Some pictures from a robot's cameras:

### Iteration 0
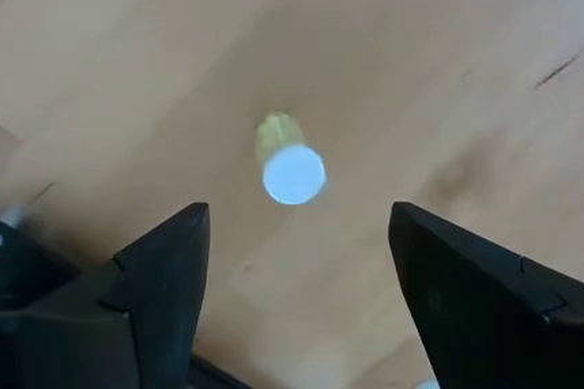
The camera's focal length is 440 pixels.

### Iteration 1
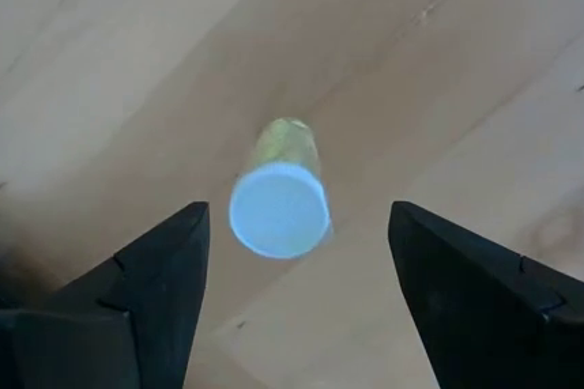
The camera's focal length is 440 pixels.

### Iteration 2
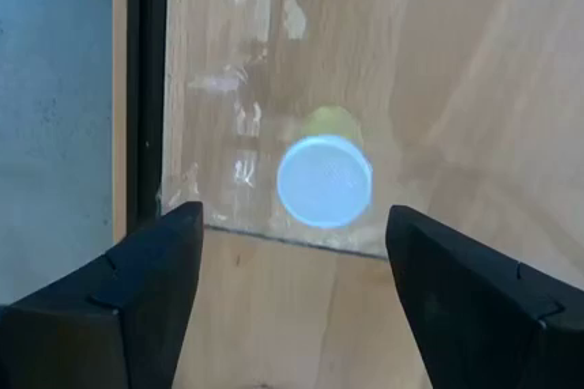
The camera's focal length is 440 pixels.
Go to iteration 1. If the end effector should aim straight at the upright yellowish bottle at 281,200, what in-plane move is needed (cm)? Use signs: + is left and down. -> +0.4, -0.2
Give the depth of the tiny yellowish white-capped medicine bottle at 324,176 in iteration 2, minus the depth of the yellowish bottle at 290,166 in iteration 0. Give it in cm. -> -7.3
